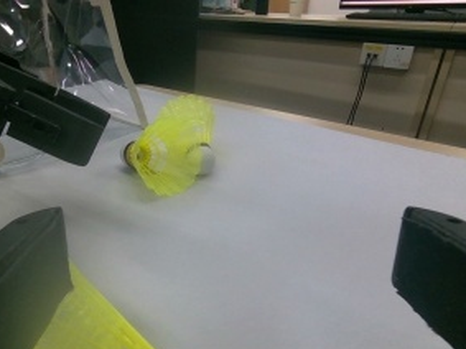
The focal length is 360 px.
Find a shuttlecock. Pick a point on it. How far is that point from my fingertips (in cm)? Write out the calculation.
Where the fingertips would meet: pixel (227, 217), depth ~ 11.2 cm
Shuttlecock: pixel (168, 155), depth ~ 33.5 cm
Forward = object depth - fingertip depth = 33.5 - 11.2 = 22.3 cm
Right of the fingertips ~ -3.7 cm
Down from the fingertips ~ -4.5 cm
Distance = sqrt(forward**2 + right**2 + down**2) = sqrt(22.3**2 + (-3.7)**2 + (-4.5)**2) = 23.0 cm
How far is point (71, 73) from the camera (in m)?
0.37
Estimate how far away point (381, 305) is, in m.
0.20
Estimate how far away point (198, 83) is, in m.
1.90
